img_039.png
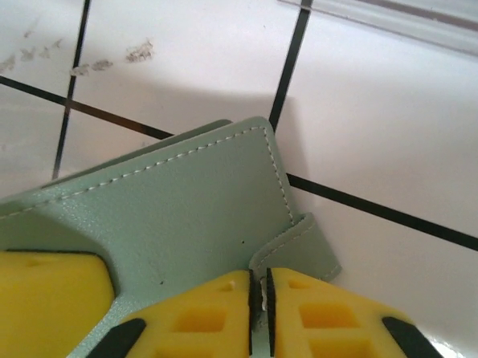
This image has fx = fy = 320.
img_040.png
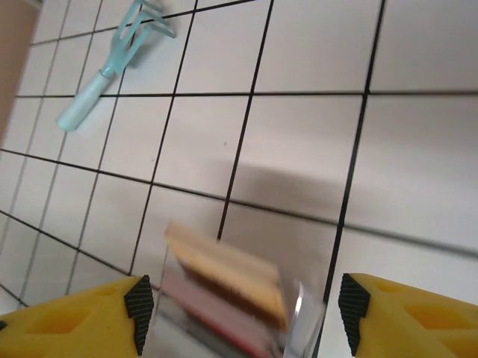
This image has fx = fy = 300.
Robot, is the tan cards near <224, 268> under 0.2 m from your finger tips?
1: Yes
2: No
1
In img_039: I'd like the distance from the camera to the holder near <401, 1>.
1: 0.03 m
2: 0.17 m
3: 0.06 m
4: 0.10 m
4
